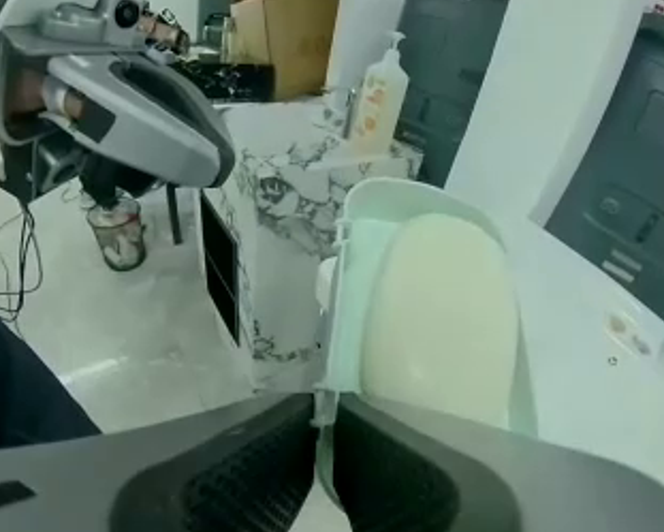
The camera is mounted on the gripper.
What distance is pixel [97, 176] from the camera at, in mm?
~174 millimeters

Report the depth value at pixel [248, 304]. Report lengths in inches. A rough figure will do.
~30 inches

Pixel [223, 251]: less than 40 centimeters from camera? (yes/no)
no

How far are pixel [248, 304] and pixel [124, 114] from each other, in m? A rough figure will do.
~0.67 meters

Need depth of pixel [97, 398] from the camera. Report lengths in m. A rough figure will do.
~0.89 meters

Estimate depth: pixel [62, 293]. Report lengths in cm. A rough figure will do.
~113 centimeters

